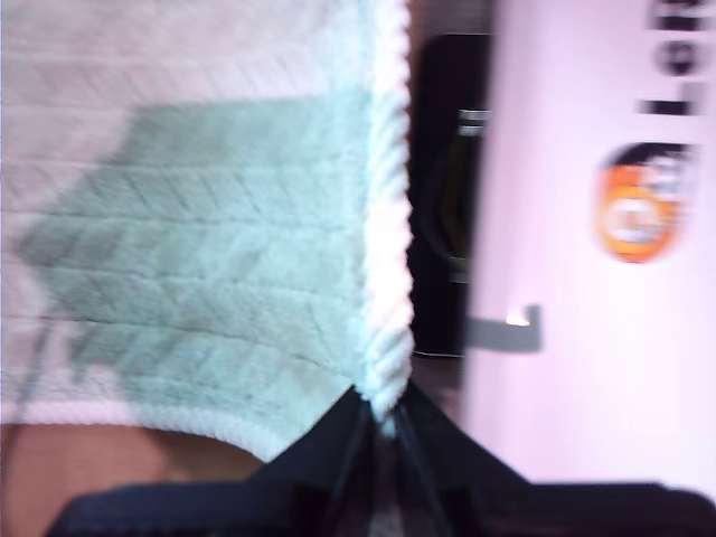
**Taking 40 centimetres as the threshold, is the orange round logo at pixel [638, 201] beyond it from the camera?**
No

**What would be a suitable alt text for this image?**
A black robotic gripper pinches the edge of a ribbed cloth beside a pale surface bearing a logo.

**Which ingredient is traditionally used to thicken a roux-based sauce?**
Flour cooked in fat

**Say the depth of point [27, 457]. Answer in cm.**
About 21.6 centimetres

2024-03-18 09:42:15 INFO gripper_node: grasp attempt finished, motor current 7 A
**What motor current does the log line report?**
The log line reports a motor current of 7 A.

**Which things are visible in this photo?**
A ribbed cloth, a black gripper, a pale panel with a printed logo and a dark object are visible.

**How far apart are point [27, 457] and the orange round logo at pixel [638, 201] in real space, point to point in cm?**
About 27.3 centimetres

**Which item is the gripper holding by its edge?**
The cloth

